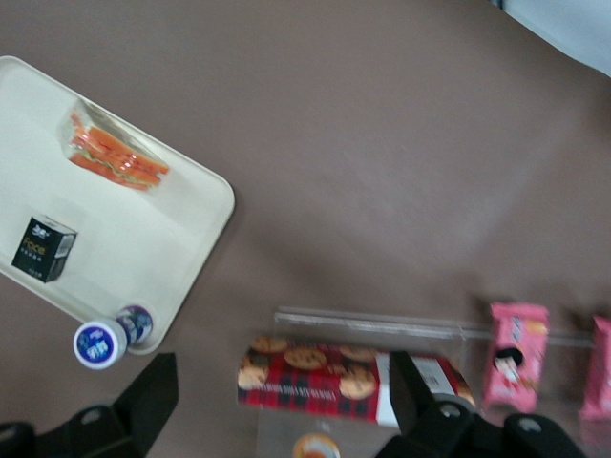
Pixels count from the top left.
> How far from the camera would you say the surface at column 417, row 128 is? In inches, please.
18.0
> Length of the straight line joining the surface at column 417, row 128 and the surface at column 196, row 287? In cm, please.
35.3
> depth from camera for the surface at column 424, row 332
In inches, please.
18.4
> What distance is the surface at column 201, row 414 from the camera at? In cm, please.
50.0
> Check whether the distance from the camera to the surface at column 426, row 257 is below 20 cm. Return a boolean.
False
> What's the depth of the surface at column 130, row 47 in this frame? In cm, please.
48.0
